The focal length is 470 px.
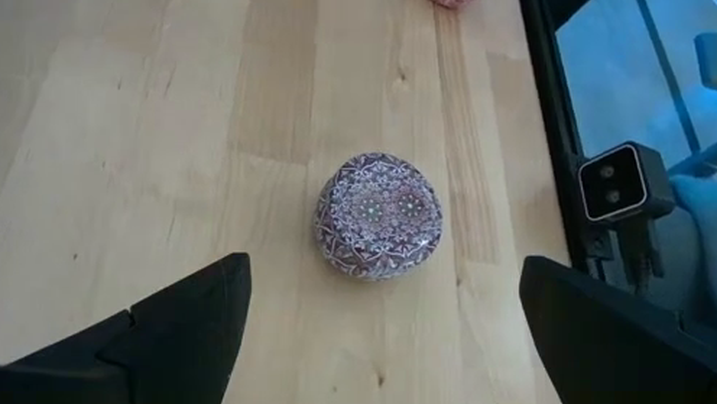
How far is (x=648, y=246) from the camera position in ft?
0.999

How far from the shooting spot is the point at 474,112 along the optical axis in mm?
348

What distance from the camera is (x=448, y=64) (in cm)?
35.8

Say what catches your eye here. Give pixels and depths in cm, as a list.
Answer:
- speckled pink puck [378, 215]: 23.3 cm

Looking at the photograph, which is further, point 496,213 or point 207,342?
point 496,213

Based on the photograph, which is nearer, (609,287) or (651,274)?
(609,287)

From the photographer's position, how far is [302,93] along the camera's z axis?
294mm

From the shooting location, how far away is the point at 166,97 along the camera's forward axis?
0.255 metres

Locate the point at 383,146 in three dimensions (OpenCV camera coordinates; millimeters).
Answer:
(16, -35, 301)

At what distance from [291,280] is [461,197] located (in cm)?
13.0

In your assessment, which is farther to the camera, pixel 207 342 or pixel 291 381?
pixel 291 381

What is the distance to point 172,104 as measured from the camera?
25.5cm

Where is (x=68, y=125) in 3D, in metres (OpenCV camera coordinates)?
(-0.147, -0.039, 0.229)

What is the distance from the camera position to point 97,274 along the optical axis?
208 millimetres

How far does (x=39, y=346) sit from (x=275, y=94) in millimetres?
178

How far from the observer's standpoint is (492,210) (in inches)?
12.48

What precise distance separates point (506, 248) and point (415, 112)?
0.109 m

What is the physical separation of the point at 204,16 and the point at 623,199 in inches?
11.61
